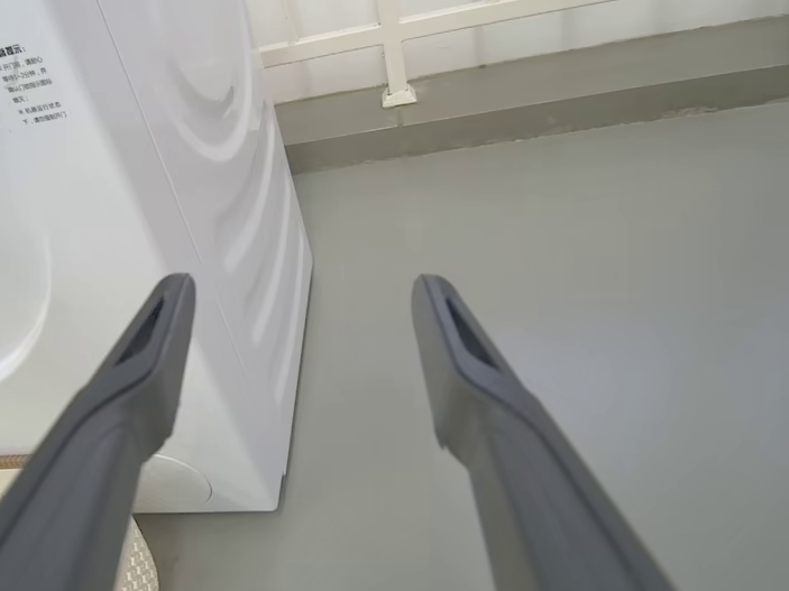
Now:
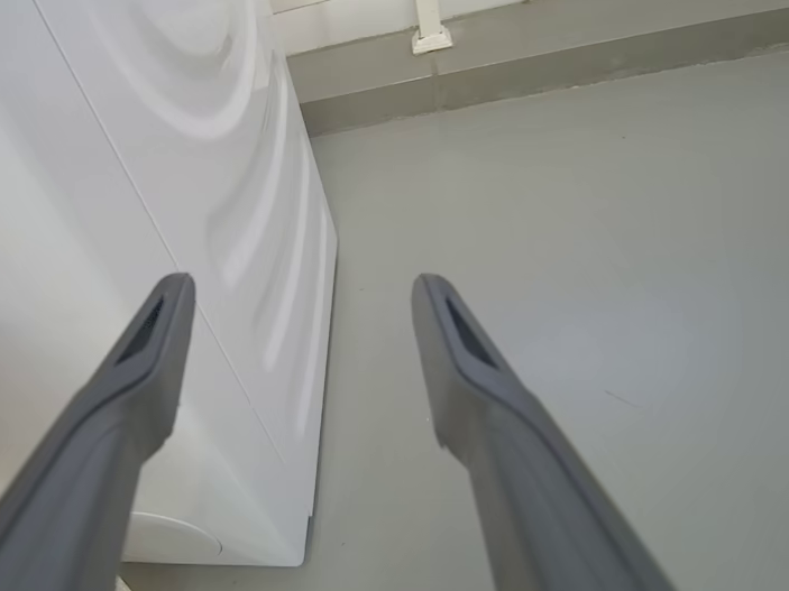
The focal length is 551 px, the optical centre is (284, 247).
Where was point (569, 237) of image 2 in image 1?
[507, 261]
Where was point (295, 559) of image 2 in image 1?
[271, 505]
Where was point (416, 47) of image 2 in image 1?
[386, 102]
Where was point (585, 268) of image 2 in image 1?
[518, 285]
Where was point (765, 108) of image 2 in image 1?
[674, 160]
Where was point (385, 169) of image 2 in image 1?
[357, 204]
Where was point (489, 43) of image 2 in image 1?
[449, 100]
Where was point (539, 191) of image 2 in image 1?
[485, 224]
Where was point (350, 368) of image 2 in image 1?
[321, 364]
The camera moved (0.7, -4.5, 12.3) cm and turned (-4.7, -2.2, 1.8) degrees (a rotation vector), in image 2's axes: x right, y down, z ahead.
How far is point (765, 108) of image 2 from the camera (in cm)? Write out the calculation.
Same point in image 1: (674, 160)
Lens distortion: too large to triangulate
Depth ≈ 77.4 cm
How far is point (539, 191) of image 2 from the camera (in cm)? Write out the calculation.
Same point in image 1: (485, 224)
Lens distortion: small
With the camera's turn undone = (485, 224) rotated by (4.7, 2.2, -1.8) degrees = (509, 171)
Parallax in x = 509 - 539 = -30 px
Pixels from centre = 509 - 284 = 225 px
Depth = (focal length · move right - pixels from centre · move ahead) / parallax = (551 · 0.7 - 225 · 12.3) / (-30) = (385.7 - 2767.5) / (-30) = -2381.8 / (-30) = 79.4 cm
